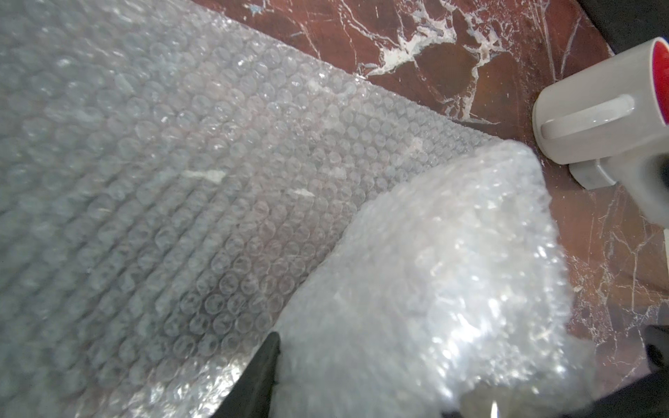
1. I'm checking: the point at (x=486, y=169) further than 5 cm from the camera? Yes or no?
Yes.
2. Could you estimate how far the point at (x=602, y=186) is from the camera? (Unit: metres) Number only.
0.279
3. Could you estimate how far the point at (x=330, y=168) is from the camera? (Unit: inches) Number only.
6.0
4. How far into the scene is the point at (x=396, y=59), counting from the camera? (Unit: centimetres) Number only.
18.2
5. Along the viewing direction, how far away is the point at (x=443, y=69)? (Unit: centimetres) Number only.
20.3
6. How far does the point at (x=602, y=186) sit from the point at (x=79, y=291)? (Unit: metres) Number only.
0.470
